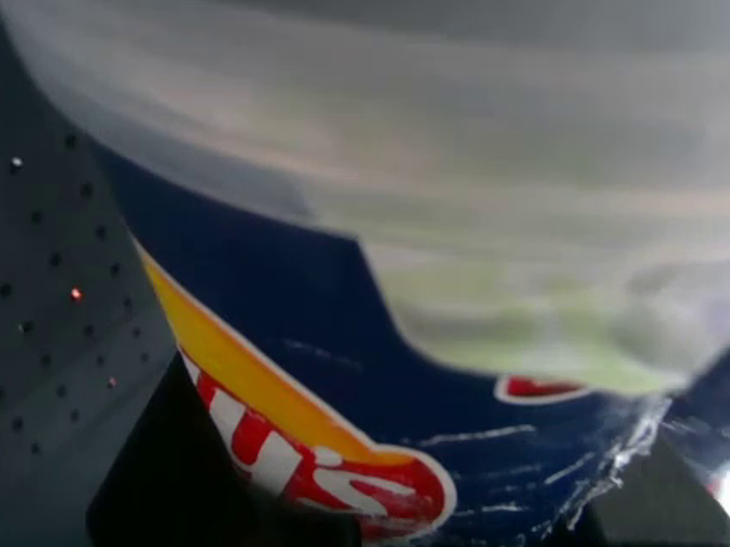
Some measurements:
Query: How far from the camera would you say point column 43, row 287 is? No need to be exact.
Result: 24 cm
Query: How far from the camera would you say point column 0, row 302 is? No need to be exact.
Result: 23 cm
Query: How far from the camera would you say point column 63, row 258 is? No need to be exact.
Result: 24 cm
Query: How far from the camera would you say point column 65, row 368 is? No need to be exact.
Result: 27 cm
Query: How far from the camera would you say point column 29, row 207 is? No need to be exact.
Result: 22 cm
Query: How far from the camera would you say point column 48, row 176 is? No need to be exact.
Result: 22 cm
